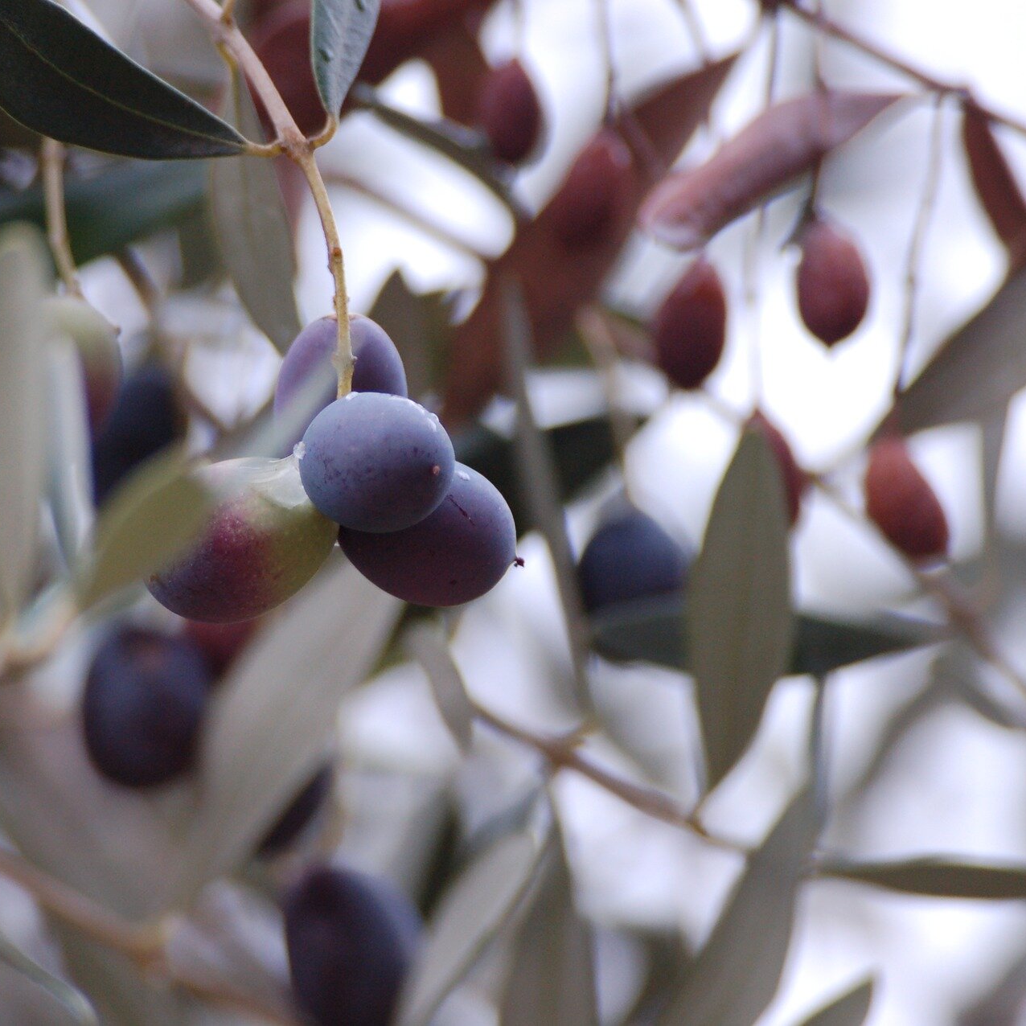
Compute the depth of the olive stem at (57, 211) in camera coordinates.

25 cm

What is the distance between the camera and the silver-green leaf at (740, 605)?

27 cm

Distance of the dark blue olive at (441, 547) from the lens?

20 cm

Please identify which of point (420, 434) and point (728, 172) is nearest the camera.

point (420, 434)

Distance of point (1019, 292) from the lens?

30 cm

